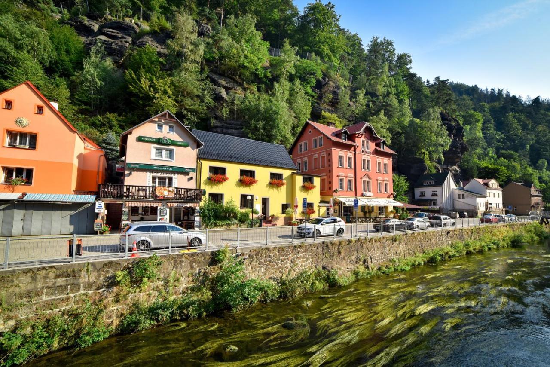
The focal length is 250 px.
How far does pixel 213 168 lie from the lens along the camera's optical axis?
2666cm

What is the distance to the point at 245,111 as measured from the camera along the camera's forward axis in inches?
1746

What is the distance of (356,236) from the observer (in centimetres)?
1747

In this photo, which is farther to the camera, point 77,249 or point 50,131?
point 50,131

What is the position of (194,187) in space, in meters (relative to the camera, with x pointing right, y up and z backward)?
(-7.83, -0.40, -24.66)

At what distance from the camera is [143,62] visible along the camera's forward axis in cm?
4253

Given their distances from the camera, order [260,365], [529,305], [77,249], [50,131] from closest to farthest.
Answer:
[260,365], [77,249], [529,305], [50,131]

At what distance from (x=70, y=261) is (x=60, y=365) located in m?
3.34

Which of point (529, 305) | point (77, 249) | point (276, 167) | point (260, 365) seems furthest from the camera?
point (276, 167)

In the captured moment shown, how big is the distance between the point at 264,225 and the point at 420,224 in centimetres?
1481

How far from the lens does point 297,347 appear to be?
8141 mm

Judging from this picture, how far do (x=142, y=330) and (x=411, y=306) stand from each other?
36.3 ft

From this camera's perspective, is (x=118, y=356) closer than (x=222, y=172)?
Yes

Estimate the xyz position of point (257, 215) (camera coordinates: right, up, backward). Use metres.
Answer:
(-1.89, -3.43, -27.58)

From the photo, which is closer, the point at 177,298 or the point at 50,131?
the point at 177,298

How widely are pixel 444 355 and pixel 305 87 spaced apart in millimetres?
60119

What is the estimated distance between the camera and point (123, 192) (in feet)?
68.2

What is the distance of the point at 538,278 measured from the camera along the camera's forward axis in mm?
15789

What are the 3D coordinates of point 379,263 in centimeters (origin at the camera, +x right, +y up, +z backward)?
(718, -552, -1750)

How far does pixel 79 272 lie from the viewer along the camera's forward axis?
8.66m

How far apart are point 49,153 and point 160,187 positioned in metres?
9.30

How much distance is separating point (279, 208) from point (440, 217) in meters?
20.3

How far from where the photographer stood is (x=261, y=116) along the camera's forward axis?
42.9m
